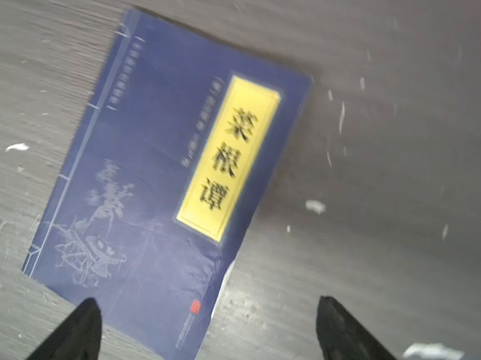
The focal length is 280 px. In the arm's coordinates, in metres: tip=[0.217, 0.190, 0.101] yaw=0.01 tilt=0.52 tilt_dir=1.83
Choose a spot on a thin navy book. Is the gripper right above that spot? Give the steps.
Thin navy book: at (169, 176)
Spot straight below the gripper: (224, 243)
Error right in the image ≈ -0.036 m
Error up in the image ≈ 0.038 m
Image right, in the arm's axes = (cos(yaw), sin(yaw)) = (cos(0.01), sin(0.01)) = (1.000, 0.010)
Image up, in the arm's axes = (-sin(yaw), cos(yaw)) = (-0.010, 1.000)
Move = error right × image right + error up × image up = -0.036 × (1.000, 0.010) + 0.038 × (-0.010, 1.000) = (-0.036, 0.038) m
Target = tip + move = (0.217, 0.190) + (-0.036, 0.038) = (0.181, 0.228) m
Length of the move = √((-0.036)² + 0.038²) = 0.052 m
Lined up (within 0.02 m)? 0.052 ≥ 0.02, so no
